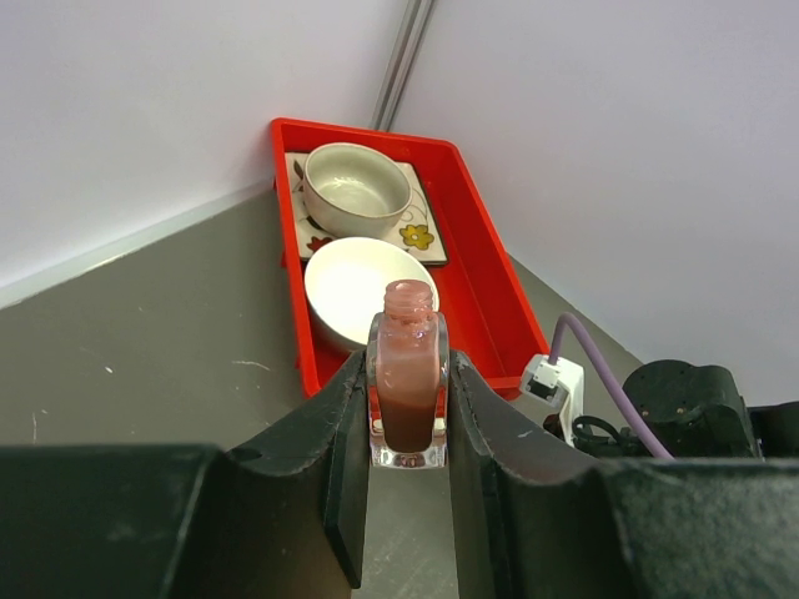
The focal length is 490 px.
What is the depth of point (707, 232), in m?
0.633
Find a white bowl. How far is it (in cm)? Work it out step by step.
Location: (356, 194)
Edge pixels: (303, 188), (411, 192)
Size in the image = sqrt((411 - 303)**2 + (192 - 188)**2) = 108 px
Physical size ~ 14.5 cm
Distance = focal length * physical size / size in the image = 490 * 14.5 / 108 = 65.8 cm
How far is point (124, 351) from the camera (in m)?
0.495
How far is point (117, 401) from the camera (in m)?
0.464
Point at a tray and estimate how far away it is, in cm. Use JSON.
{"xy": [492, 323], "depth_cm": 66.1}
